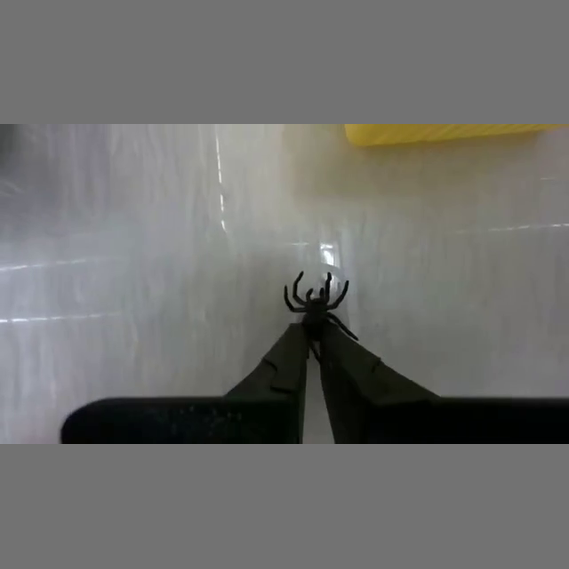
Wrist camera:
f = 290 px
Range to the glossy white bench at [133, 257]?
about 4 inches
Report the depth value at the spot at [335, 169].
about 4 inches
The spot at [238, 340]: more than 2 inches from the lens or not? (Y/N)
Y
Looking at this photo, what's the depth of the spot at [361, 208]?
about 4 inches
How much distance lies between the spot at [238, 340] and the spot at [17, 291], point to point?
about 3 inches
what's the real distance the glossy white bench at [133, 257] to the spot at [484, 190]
about 5 inches
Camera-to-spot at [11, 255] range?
about 3 inches
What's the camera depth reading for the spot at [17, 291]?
about 3 inches
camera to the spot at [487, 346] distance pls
about 4 inches
